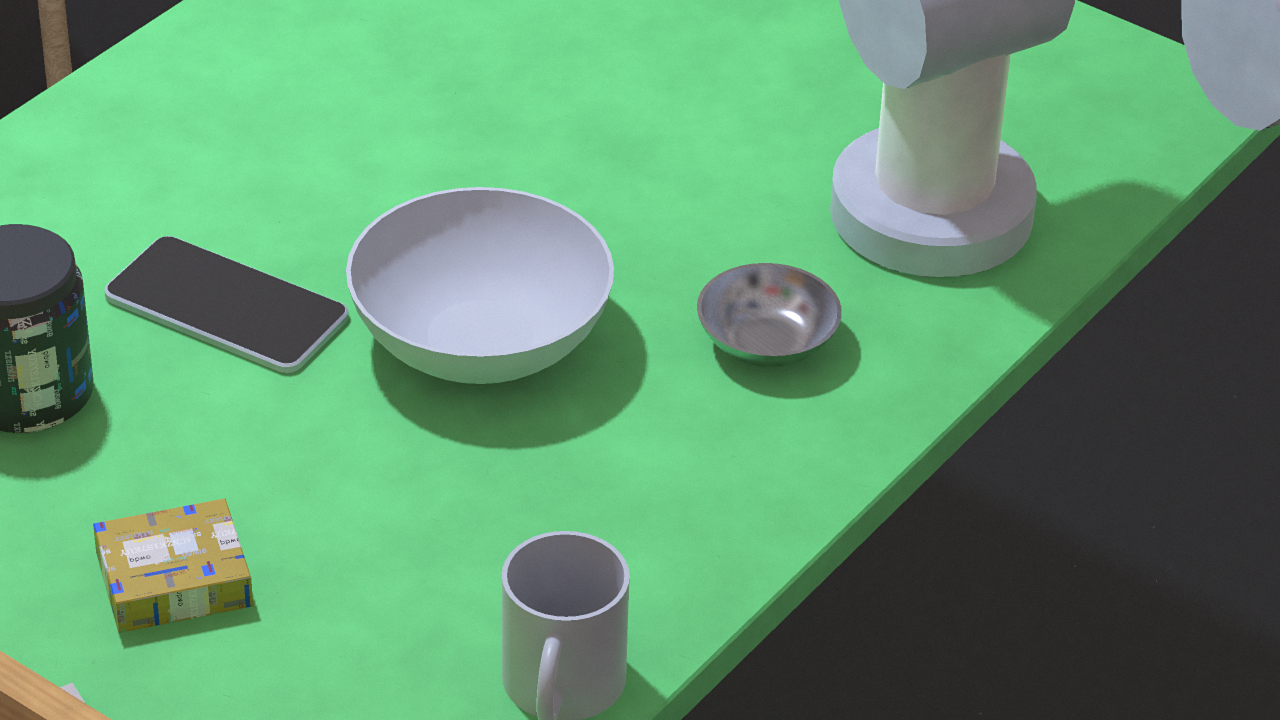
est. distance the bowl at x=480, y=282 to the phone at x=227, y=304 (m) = 0.17
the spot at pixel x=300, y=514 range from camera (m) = 2.12
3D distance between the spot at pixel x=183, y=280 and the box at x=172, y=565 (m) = 0.30
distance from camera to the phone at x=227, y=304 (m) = 2.27
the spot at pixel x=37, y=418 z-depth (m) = 2.16
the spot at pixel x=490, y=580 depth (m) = 2.08
